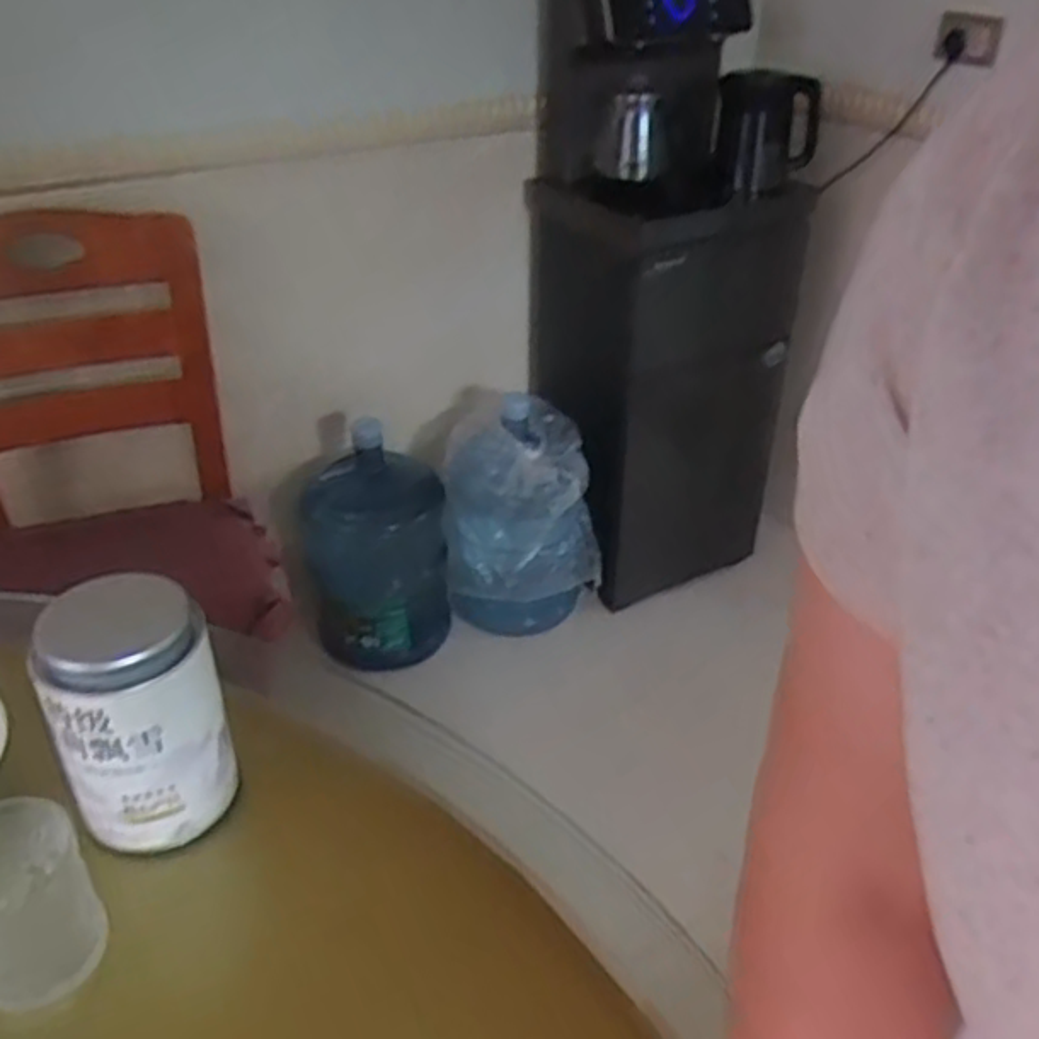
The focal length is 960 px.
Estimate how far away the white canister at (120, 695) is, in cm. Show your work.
Edge pixels: (98, 577), (167, 851)
Actual size ≈ 18.3 cm
Size in the image = √((167 − 98)² + (851 − 577)²) = 283 px
Distance = focal length × actual size ÷ size in the image = 960 × 18.3 ÷ 283 = 62.1 cm
